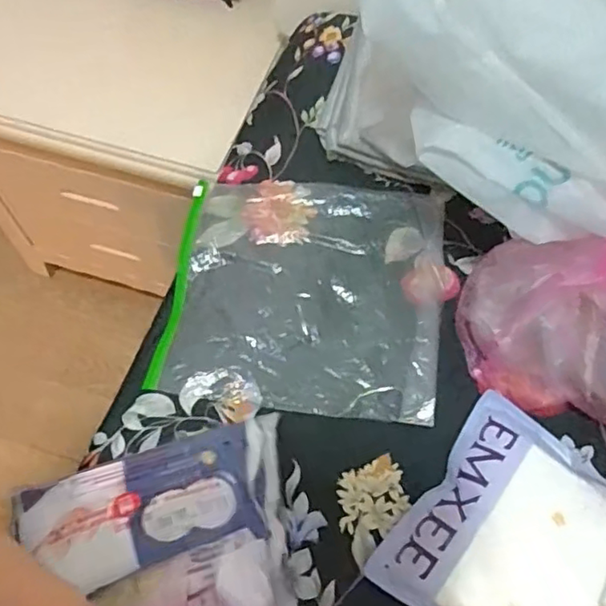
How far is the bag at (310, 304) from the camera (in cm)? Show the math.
Endpoints: (147, 371), (437, 371)
Real size ≈ 30.4 cm
Size in pixels = 437 − 147 = 290 px
Focal length ≈ 620 px
Depth = focal length × real size ÷ size in pixels = 620 × 30.4 ÷ 290 = 65.0 cm
